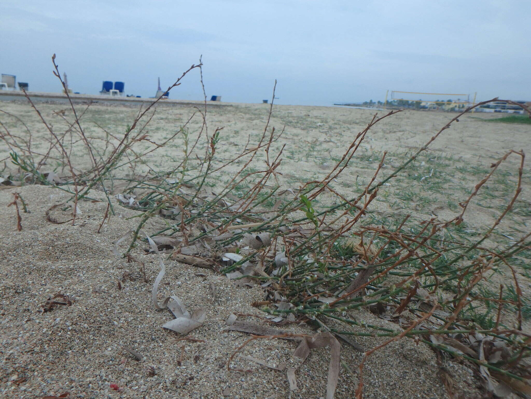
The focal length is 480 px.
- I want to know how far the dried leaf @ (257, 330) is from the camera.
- 37.9 centimeters
